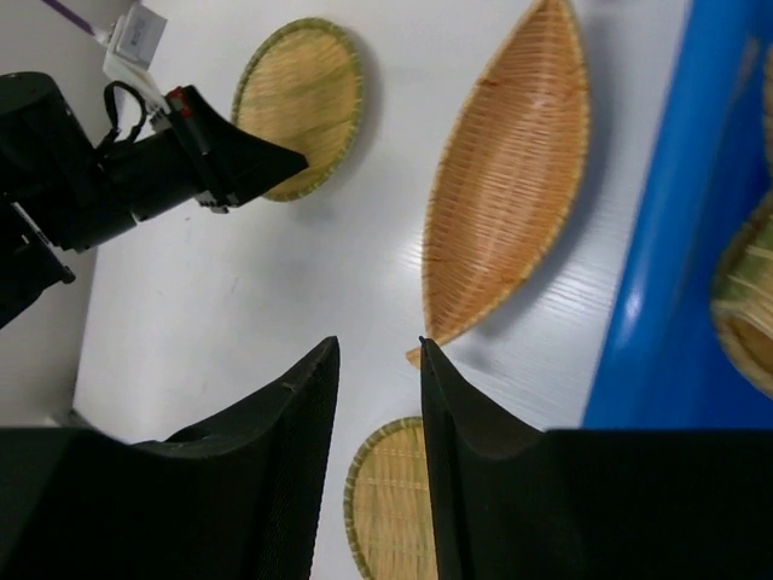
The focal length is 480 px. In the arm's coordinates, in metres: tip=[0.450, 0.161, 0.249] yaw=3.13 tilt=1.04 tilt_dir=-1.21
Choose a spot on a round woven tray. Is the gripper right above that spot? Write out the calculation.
Round woven tray: at (388, 512)
Spot straight below the gripper: (561, 330)
Offset right in the picture ≈ -0.146 m
Offset up in the picture ≈ -0.158 m
Picture right, in the arm's axes = (cos(yaw), sin(yaw)) = (cos(3.13), sin(3.13)) = (-1.000, 0.012)
Picture up, in the arm's axes = (-sin(yaw), cos(yaw)) = (-0.012, -1.000)
Move = offset right · picture right + offset up · picture up = -0.146 · (-1.000, 0.012) + (-0.158) · (-0.012, -1.000) = (0.148, 0.156) m
Goal = tip + move = (0.450, 0.161) + (0.148, 0.156) = (0.598, 0.317) m
Distance to move = √(0.148² + 0.156²) = 0.215 m
Lined up (within 0.02 m)? 0.215 ≥ 0.02, so no
